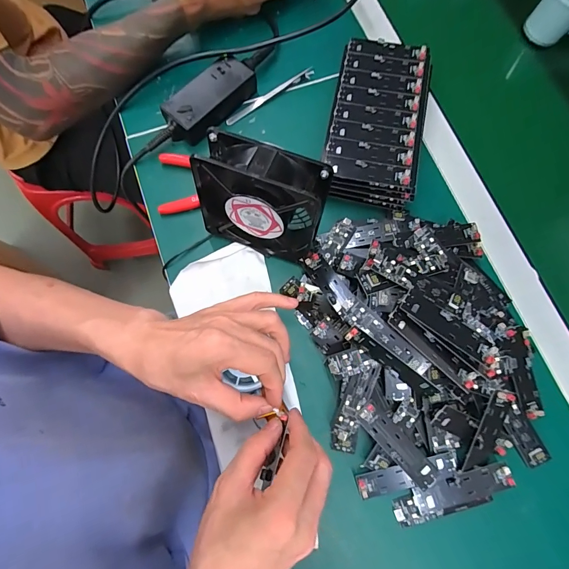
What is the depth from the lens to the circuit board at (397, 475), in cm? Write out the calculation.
Edge pixels: (358, 488), (456, 463)
Physical span parallel to the image plane ≈ 9.5 cm
Span in the image = √((456 − 358)² + (488 − 463)²) = 101 px
Focal length ≈ 360 px
Depth = focal length × physical span ÷ span in the image = 360 × 9.5 ÷ 101 = 33.9 cm
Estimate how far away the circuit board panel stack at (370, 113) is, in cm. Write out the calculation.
Edge pixels: (387, 42), (365, 204)
Physical span parallel to the image plane ≈ 19.2 cm
Span in the image = √((387 − 365)² + (204 − 42)²) = 163 px
Depth = focal length × physical span ÷ span in the image = 360 × 19.2 ÷ 163 = 42.4 cm
